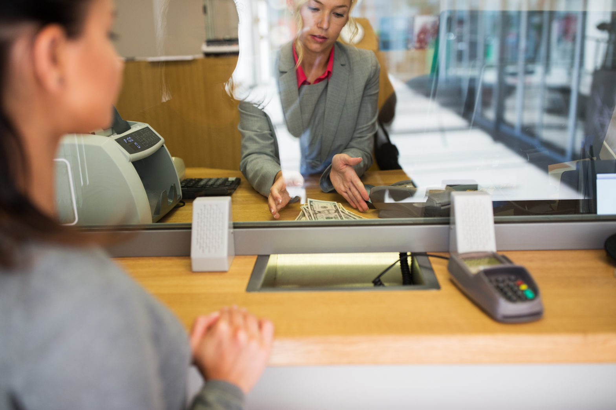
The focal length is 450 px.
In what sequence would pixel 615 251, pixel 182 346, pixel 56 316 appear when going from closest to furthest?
pixel 56 316 → pixel 182 346 → pixel 615 251

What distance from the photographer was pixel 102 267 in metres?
0.49

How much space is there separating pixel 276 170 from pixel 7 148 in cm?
71

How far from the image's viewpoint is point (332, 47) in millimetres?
1071

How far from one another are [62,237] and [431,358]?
22.6 inches

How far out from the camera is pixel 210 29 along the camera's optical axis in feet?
3.27

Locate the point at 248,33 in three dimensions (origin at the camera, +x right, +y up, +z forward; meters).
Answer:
(-0.14, 0.39, 1.01)

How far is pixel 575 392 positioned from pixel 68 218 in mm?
1205

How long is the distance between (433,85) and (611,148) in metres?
0.47

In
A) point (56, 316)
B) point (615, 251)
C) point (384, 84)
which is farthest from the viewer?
point (384, 84)

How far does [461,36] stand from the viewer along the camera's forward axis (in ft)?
3.94

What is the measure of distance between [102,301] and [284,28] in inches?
30.5

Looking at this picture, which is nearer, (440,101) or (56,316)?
(56,316)

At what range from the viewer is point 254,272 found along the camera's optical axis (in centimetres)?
96

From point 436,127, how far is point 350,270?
528mm

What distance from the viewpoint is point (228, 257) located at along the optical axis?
985mm

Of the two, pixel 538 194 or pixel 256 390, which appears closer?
pixel 256 390

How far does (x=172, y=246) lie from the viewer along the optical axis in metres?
1.04

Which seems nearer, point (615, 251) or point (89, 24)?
point (89, 24)

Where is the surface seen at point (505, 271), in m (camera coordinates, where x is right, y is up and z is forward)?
(0.36, -0.12, 0.83)

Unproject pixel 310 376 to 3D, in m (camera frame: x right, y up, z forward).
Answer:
(0.01, -0.37, 0.97)

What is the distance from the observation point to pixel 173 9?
3.25ft

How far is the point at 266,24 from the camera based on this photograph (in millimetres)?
1014
